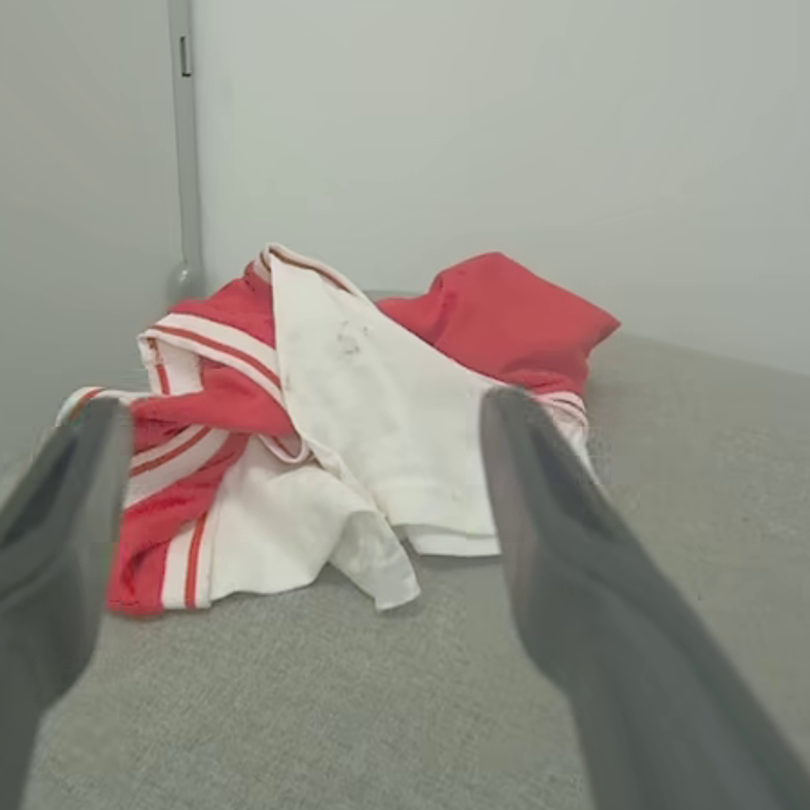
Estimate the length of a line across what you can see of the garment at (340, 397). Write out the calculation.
Real span ≈ 12.4 cm
Edges: (337, 272), (346, 573)
Span in pixels = √((346 - 337)² + (573 - 272)²) = 301 px
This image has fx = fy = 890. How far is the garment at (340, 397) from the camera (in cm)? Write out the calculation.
Depth = focal length · real span / span in pixels = 890 · 12.4 / 301 = 36.7 cm
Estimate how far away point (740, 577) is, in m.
0.328
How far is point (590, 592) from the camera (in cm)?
7.5
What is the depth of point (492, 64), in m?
0.721
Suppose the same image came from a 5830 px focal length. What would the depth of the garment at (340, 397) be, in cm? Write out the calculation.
Depth = focal length · real span / span in pixels = 5830 · 12.4 / 301 = 240.2 cm
